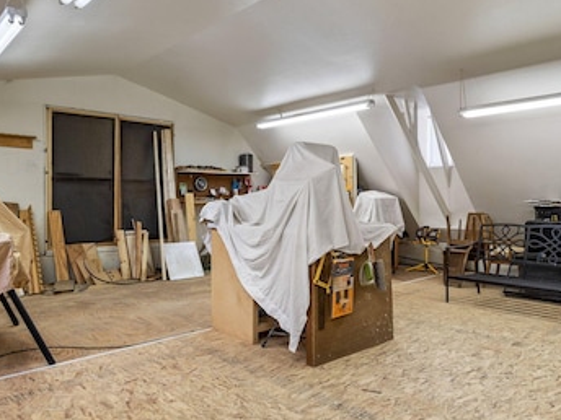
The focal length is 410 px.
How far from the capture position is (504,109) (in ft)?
14.2

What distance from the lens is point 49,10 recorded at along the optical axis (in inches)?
163

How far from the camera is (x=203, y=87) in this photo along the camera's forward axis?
7.05 meters

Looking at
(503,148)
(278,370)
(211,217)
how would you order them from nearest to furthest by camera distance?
(278,370) → (211,217) → (503,148)

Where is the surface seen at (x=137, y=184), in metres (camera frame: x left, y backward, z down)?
(2.45, -7.77, -0.45)

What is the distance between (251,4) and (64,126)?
428 centimetres

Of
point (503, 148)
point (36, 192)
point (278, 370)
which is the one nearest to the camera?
point (278, 370)

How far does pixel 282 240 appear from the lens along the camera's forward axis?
338cm

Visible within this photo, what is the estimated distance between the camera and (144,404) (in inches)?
106

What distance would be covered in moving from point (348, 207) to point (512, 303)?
3037mm

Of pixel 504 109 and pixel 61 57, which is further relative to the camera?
pixel 61 57

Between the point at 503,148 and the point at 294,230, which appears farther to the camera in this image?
the point at 503,148

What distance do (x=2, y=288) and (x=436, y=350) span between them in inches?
127

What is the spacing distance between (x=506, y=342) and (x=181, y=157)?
6459mm

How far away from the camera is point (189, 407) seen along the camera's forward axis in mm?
2628

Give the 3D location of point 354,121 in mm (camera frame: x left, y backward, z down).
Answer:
(-1296, -6836, -1492)

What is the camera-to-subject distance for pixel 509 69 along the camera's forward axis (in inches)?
173

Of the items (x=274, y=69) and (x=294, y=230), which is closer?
(x=294, y=230)

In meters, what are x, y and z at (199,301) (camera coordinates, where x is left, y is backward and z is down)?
(0.97, -5.46, 1.17)

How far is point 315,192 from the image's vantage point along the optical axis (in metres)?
3.22

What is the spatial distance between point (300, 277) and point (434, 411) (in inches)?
50.3

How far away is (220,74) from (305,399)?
5.04 meters

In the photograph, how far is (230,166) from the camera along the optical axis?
8.85 metres
